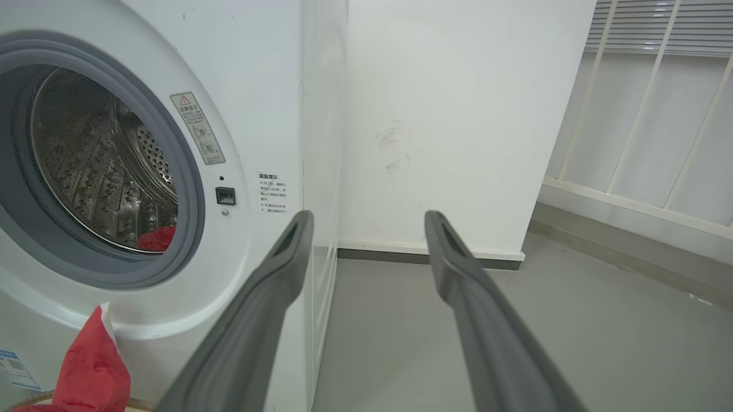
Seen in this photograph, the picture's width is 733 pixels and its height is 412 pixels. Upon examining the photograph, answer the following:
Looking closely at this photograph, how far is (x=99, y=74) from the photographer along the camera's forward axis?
0.958 feet

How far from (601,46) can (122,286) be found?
1.743 metres

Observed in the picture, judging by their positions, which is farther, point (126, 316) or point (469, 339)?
point (126, 316)

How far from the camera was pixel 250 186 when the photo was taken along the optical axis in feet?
1.054

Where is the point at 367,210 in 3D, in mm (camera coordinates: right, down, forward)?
(10, 29, 1020)

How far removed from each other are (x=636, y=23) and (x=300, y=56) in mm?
1523

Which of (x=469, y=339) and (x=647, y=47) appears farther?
(x=647, y=47)

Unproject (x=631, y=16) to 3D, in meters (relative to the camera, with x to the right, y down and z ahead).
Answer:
(1.077, -0.749, 1.077)

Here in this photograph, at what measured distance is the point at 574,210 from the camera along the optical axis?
1.445 metres

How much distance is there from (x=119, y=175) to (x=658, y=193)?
2.001 meters

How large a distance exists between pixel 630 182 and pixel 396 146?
1.161 m

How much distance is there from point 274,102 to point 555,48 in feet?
2.901

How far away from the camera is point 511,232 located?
1033 mm

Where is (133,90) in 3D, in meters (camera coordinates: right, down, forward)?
(-0.253, -0.121, 0.300)

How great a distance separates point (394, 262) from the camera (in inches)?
42.71

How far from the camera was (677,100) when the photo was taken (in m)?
1.089

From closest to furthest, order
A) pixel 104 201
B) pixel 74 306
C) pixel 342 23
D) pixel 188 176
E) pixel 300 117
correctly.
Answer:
1. pixel 300 117
2. pixel 188 176
3. pixel 74 306
4. pixel 342 23
5. pixel 104 201

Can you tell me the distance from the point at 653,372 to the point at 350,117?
109.8 cm

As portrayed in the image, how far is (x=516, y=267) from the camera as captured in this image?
108.8cm

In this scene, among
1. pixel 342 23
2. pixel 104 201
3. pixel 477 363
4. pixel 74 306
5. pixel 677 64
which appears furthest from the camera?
pixel 677 64

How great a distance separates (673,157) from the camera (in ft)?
3.770

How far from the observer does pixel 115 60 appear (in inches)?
11.45

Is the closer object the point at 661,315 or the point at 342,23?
the point at 342,23
